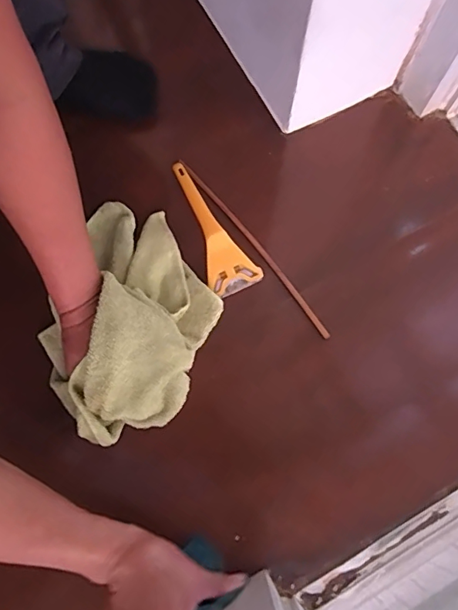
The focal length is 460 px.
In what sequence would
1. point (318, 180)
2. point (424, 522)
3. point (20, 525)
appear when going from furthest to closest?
point (318, 180) > point (424, 522) > point (20, 525)

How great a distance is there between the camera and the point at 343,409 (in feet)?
1.56

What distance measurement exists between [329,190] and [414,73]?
0.15 meters

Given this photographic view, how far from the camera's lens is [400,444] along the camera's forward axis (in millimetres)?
457

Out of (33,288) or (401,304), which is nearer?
(401,304)

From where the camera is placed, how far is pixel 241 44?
1.778ft

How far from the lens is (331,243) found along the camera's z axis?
0.54 metres

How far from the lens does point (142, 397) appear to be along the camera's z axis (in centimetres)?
41.5

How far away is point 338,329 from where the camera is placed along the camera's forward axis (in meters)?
0.51

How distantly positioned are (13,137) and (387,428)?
417mm

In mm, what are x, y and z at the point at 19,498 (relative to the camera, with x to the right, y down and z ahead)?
(-164, 151, 362)

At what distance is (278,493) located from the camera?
0.44 m

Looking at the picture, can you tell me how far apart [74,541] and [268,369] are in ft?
0.79

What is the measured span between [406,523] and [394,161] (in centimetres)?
37.3

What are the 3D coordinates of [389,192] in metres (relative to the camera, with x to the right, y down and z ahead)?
(0.178, -0.126, 0.515)

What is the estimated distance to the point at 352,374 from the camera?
49.0 cm

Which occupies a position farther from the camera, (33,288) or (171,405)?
(33,288)

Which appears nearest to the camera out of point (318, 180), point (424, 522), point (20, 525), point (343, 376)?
point (20, 525)

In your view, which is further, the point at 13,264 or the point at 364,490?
the point at 13,264

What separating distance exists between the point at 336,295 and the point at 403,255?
3.35 inches

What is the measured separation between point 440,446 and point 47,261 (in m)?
0.41

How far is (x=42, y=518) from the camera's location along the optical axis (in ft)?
1.18

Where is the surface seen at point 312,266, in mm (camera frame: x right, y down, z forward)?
(96, -44, 536)
